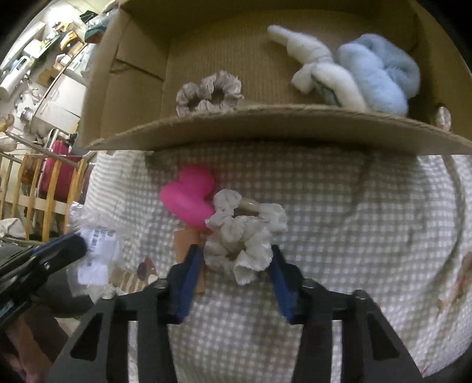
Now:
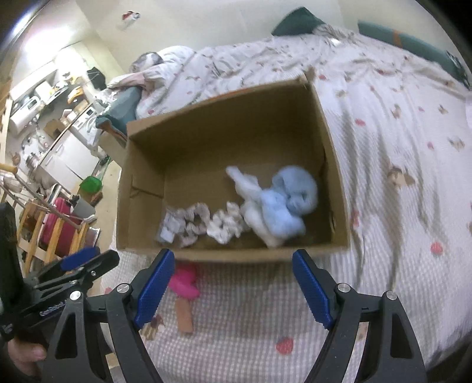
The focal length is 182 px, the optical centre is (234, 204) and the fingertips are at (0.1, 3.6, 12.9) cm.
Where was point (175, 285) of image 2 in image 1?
[174, 201]
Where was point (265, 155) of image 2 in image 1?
[325, 24]
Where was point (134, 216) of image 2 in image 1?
[115, 99]
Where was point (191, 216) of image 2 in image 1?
[207, 89]
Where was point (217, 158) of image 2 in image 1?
[251, 22]
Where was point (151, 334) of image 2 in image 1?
[139, 288]
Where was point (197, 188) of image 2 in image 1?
[218, 57]
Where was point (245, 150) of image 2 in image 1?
[292, 18]
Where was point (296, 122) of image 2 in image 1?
[365, 2]
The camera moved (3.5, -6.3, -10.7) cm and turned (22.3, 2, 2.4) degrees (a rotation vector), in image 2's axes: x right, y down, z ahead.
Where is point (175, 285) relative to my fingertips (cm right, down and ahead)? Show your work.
Same point in image 1: (174, 201)
Lens distortion: too large to triangulate
Depth by eye ≈ 21.6 cm
Right of the camera ≈ -7.9 cm
Down from the camera ≈ 10.9 cm
Offset = (right, down, depth) - fingertips = (-7.9, 10.9, 21.6) - (0.1, 3.6, 12.9) = (-8.0, 7.3, 8.7) cm
Between the fingers? no
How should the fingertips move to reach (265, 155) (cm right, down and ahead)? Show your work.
Same point in image 1: (325, 24)
Lens distortion: too large to triangulate
Depth by eye ≈ 27.3 cm
Right of the camera ≈ 4.8 cm
Down from the camera ≈ -7.7 cm
Offset = (right, down, depth) - fingertips = (4.8, -7.7, 27.3) - (0.1, 3.6, 12.9) = (4.7, -11.3, 14.4) cm
Between the fingers? no
